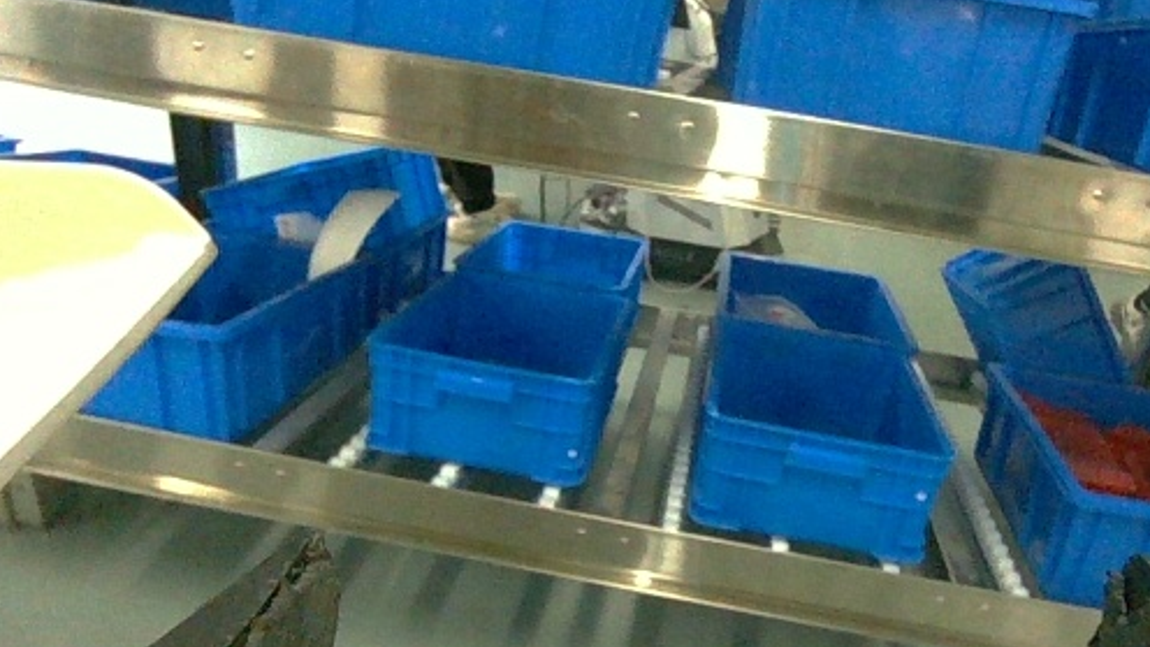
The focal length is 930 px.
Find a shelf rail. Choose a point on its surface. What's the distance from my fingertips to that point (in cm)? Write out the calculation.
Where the fingertips would meet: at (713, 576), depth ≈ 10.1 cm
Shelf rail: at (571, 534), depth ≈ 118.0 cm
Forward = object depth - fingertip depth = 118.0 - 10.1 = 107.9 cm
Right of the fingertips ≈ -8.4 cm
Down from the fingertips ≈ 19.1 cm
Distance = sqrt(forward^2 + right^2 + down^2) = sqrt(107.9^2 + (-8.4)^2 + 19.1^2) = 109.9 cm
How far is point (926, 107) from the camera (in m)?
0.96
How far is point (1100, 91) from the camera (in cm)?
118.0
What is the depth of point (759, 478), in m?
1.20
